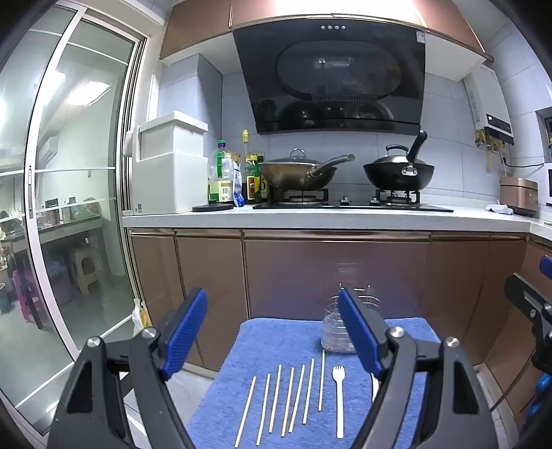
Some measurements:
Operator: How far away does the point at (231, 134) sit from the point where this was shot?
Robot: 44.5 in
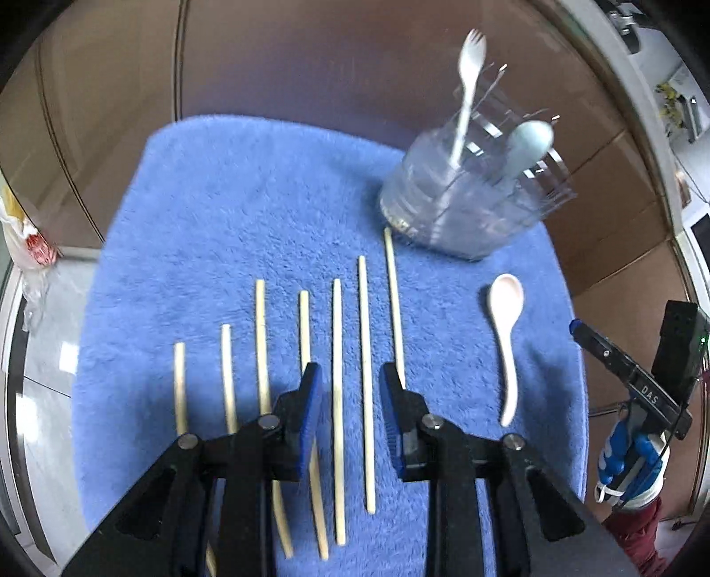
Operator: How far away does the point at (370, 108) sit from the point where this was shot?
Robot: 10.0 in
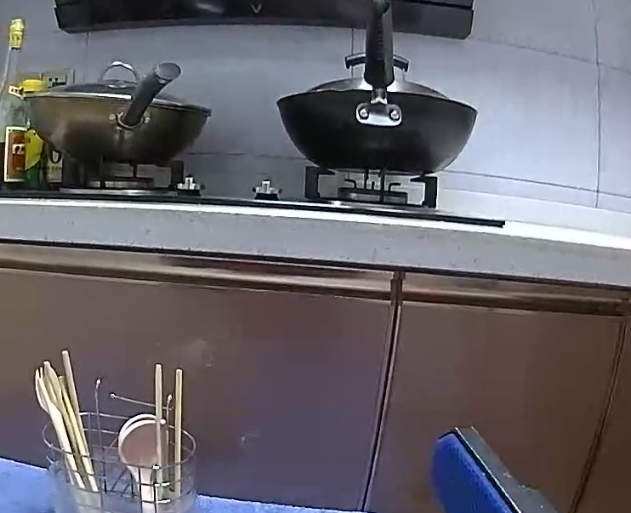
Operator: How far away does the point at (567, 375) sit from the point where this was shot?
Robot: 21.8 in
